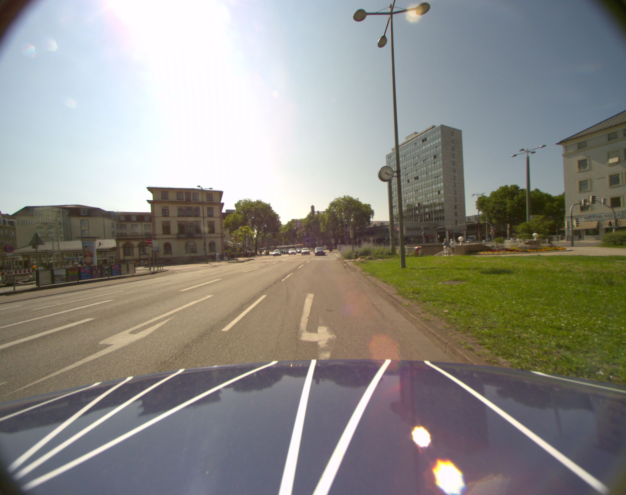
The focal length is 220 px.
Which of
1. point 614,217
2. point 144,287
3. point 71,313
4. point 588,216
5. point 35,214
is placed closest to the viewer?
point 71,313

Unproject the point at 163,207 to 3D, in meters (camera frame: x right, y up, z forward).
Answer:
(-31.90, 8.85, 46.39)

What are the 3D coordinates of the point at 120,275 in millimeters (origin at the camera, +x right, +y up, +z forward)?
(-15357, -1994, 17425)

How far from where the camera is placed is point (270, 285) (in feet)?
31.2

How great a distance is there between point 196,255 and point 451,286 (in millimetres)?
51847

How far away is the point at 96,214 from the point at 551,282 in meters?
89.6

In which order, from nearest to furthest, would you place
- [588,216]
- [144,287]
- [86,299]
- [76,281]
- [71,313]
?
[71,313] < [86,299] < [144,287] < [76,281] < [588,216]

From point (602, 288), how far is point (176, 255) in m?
55.7

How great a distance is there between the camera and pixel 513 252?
733 inches

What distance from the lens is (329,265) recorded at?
1887 centimetres

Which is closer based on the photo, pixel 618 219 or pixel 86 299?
pixel 86 299

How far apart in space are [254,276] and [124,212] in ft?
306

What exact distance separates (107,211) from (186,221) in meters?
40.6

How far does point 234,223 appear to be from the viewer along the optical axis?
7017 centimetres

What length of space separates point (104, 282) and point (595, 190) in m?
68.3

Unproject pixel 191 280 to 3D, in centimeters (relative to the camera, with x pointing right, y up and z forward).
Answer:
(-729, -180, 1307)

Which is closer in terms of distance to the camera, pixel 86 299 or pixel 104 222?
pixel 86 299

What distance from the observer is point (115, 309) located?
264 inches

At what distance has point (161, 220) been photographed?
46208 millimetres

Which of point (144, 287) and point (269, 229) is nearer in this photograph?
point (144, 287)

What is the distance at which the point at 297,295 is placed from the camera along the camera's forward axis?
7669mm

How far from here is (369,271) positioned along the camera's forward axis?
38.7 ft

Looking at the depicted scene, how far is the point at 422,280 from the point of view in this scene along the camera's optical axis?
26.7 feet
